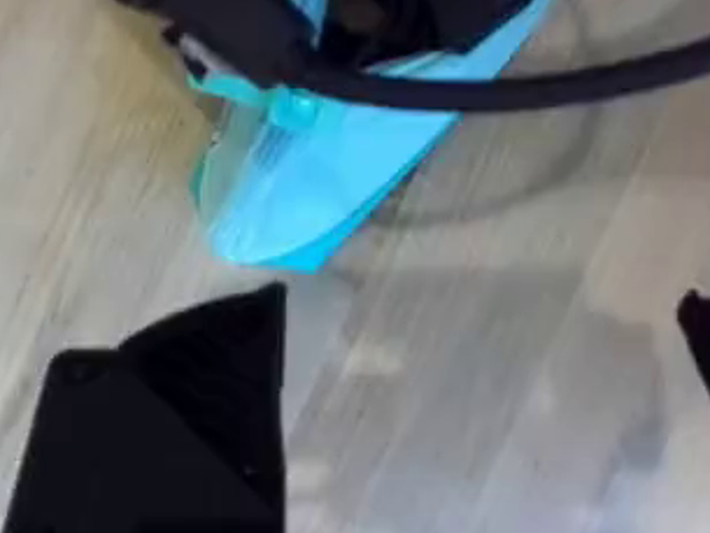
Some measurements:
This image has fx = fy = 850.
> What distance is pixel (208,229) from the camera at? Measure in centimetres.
Looks like 36.9 centimetres.
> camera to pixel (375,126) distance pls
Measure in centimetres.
Depth: 35.9 centimetres.
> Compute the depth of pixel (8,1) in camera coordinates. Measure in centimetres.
Estimated at 43.6 centimetres.
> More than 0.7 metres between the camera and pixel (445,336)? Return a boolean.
false
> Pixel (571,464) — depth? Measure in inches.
Estimated at 15.8 inches.
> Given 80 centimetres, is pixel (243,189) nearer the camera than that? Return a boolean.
true
